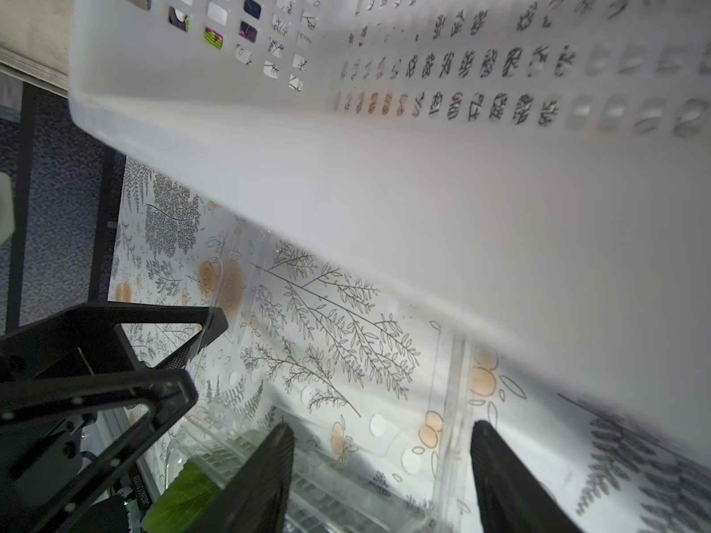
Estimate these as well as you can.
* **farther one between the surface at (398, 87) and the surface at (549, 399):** the surface at (398, 87)
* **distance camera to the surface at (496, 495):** 7.2cm
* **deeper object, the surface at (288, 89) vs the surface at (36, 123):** the surface at (36, 123)
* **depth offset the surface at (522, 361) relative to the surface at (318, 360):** -8.4cm
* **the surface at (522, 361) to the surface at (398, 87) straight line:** 13.0cm
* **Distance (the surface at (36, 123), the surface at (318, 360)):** 54.0cm
